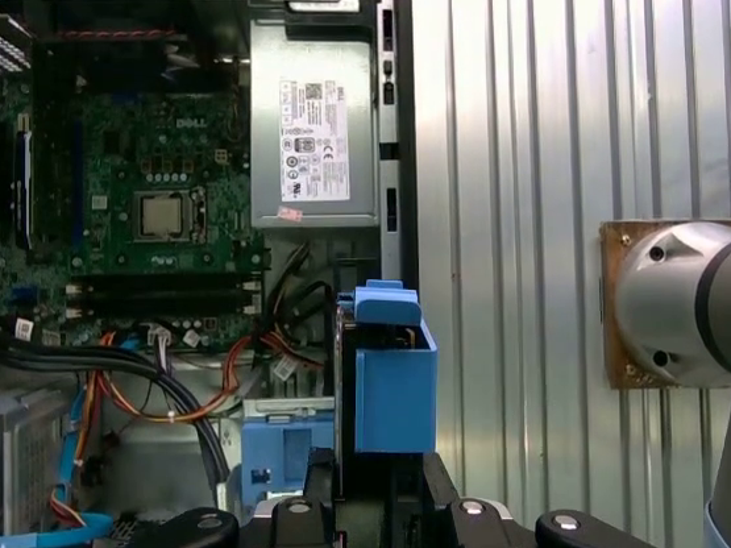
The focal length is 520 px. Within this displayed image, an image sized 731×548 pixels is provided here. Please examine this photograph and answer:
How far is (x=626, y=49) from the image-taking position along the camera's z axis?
1.664 ft

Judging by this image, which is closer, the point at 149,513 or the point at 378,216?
the point at 378,216

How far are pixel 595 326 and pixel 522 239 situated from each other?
0.356 ft

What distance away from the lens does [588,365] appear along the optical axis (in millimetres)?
501

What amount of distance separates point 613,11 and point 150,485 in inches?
24.64

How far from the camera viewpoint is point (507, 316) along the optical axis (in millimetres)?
495

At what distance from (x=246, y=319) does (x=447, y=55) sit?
309 millimetres

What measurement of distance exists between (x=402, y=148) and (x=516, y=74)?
0.25 meters

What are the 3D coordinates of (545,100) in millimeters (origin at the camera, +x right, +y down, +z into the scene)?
(173, -166, 500)

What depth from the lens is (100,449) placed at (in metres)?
0.45

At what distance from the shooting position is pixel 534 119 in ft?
1.64

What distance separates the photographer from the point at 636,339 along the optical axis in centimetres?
47.1

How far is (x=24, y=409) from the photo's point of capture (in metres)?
0.34

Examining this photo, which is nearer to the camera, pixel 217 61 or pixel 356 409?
pixel 356 409

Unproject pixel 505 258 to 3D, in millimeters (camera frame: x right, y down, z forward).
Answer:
(131, -14, 495)

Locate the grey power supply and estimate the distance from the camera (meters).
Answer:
(312, 140), 0.324 meters

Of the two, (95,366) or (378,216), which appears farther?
(95,366)

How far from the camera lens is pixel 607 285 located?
0.50 metres
